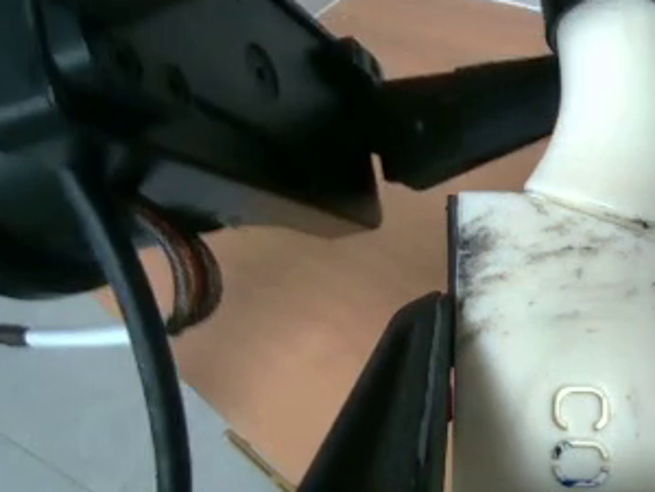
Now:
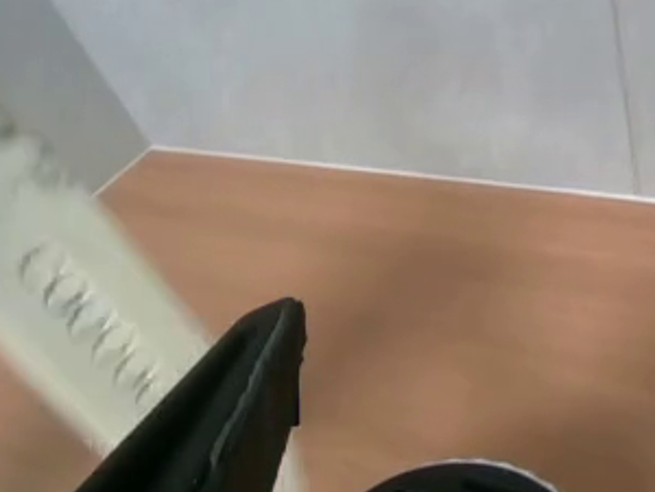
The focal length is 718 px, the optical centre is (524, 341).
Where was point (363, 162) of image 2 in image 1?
hidden
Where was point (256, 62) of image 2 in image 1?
out of view
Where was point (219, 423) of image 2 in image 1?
on the gripper
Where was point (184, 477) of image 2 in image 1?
on the gripper
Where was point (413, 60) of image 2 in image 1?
out of view
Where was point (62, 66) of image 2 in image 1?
out of view
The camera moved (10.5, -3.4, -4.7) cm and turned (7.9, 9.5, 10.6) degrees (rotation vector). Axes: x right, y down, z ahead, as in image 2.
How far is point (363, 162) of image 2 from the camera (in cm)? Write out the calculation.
Match in image 1: hidden, so can't triangulate
Estimated depth ≈ 80.9 cm
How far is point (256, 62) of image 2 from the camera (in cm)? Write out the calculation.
Match in image 1: out of view, so can't triangulate
Estimated depth ≈ 76.0 cm
